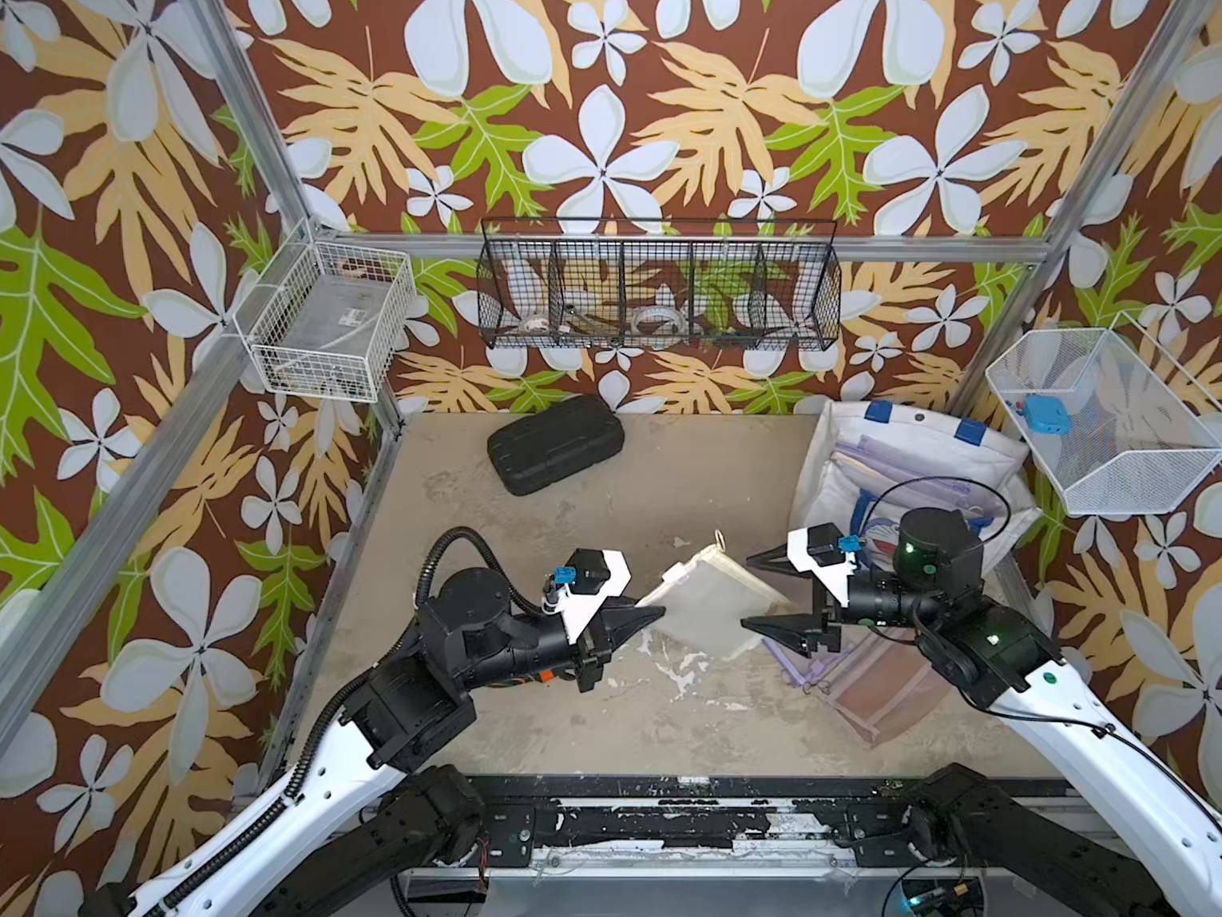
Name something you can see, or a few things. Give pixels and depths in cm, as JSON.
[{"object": "small blue object", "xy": [1044, 414], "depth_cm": 87.3}, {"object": "black hard zipper case", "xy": [586, 429], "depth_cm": 114.3}, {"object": "white hexagonal mesh basket", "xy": [1140, 438], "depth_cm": 78.7}]
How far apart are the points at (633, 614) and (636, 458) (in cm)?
63.4
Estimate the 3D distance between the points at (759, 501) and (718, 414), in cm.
24.2
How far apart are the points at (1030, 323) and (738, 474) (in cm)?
57.7
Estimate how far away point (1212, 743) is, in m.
0.69
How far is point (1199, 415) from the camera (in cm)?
70.5
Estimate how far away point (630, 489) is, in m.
1.13
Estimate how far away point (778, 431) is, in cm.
122.4
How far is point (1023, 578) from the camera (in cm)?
105.8
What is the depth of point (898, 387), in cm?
120.6
